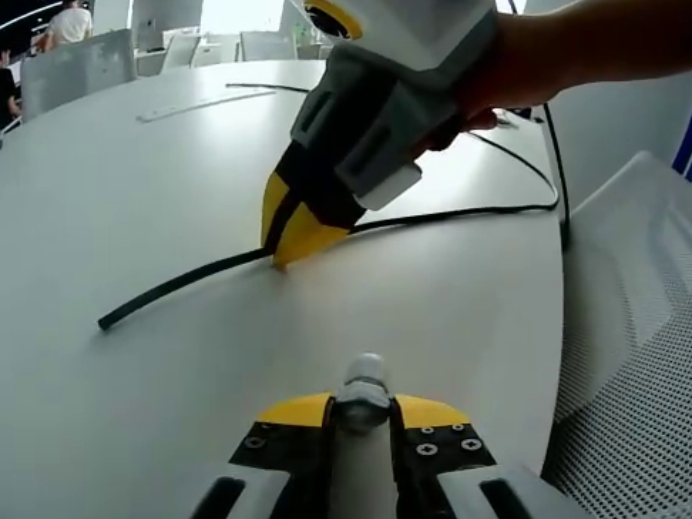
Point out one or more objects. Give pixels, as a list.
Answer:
- cable gland (362,381)

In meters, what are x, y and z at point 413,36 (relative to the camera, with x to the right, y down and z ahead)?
(0.022, -0.077, 0.082)

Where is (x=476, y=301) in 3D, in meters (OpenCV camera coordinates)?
(0.089, 0.029, 0.192)

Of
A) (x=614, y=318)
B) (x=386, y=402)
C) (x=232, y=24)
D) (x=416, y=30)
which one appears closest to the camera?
(x=416, y=30)

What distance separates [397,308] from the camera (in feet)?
0.579

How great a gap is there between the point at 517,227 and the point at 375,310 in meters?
0.214

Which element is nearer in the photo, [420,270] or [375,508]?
[375,508]

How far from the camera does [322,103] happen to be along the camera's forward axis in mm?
154

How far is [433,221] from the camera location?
0.850ft

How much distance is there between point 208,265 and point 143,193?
13.0 cm

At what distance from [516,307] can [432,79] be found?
0.168 meters

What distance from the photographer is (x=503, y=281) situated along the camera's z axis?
21.4cm

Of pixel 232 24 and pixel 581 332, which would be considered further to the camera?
pixel 232 24

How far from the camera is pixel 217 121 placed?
1.247 ft

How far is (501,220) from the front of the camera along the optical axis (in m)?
0.293

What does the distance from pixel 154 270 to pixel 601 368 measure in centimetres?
32.4

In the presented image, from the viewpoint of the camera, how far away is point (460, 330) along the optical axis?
17.1 centimetres

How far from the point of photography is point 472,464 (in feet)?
0.196
